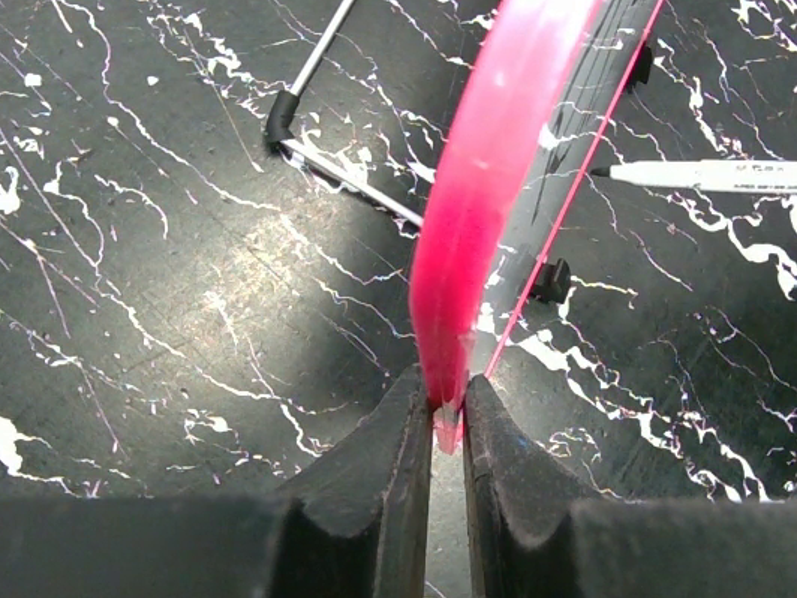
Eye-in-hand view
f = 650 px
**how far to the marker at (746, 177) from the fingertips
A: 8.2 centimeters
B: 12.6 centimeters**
B: 12.6 centimeters

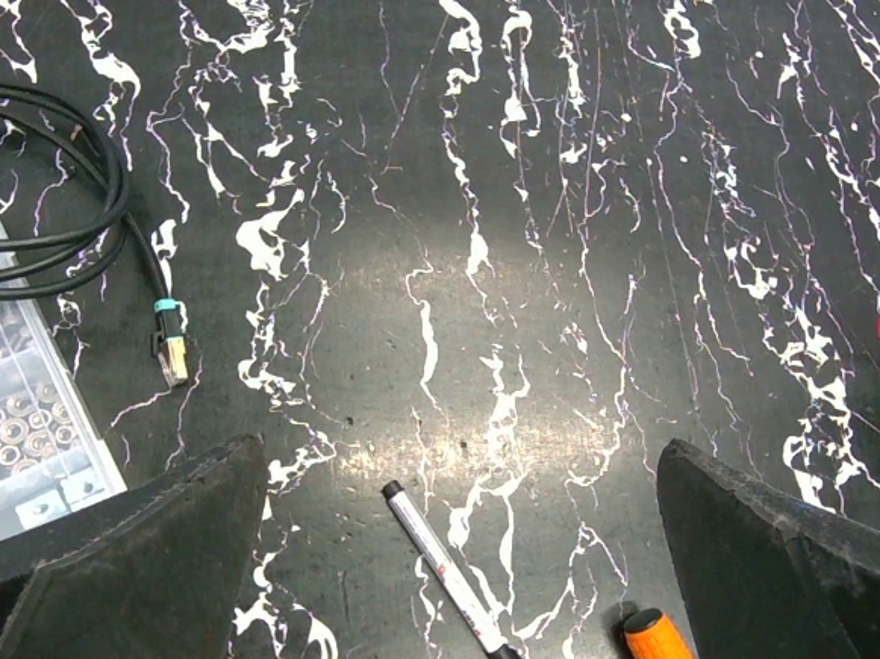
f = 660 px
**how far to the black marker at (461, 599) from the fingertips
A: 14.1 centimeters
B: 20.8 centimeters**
B: 20.8 centimeters

